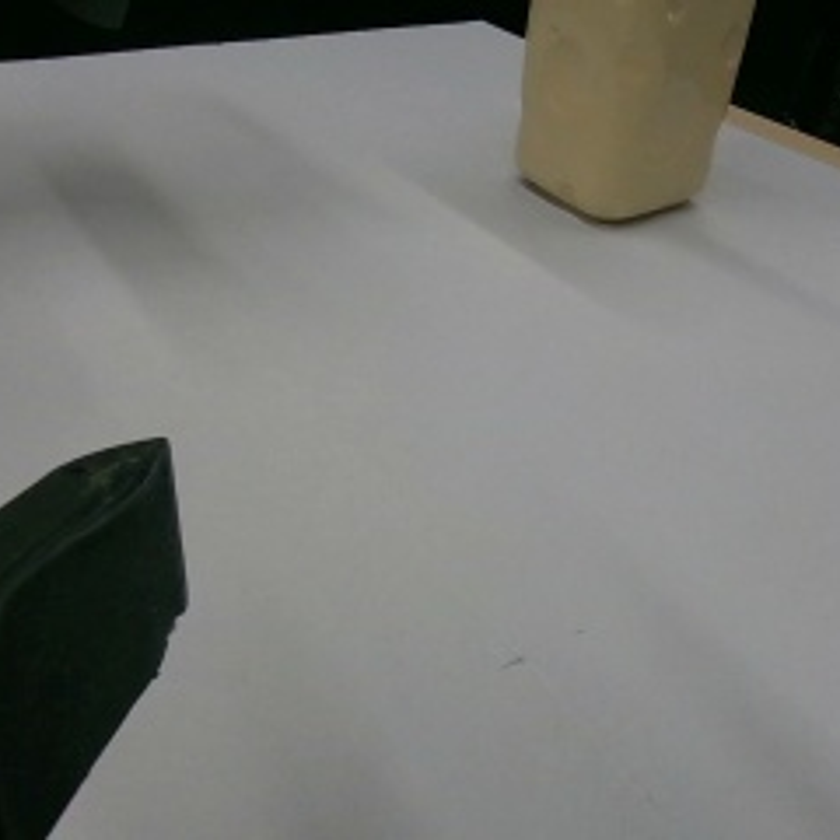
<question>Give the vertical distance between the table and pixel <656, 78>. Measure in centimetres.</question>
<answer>7.2 cm</answer>
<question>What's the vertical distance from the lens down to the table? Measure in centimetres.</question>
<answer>15.9 cm</answer>
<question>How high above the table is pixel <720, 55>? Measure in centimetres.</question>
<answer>7.9 cm</answer>
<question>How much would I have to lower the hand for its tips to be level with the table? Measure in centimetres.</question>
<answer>8.4 cm</answer>
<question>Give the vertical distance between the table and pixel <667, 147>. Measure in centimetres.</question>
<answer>4.0 cm</answer>
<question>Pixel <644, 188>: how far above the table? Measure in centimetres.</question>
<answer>2.2 cm</answer>
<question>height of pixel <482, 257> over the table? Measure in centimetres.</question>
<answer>0.0 cm</answer>
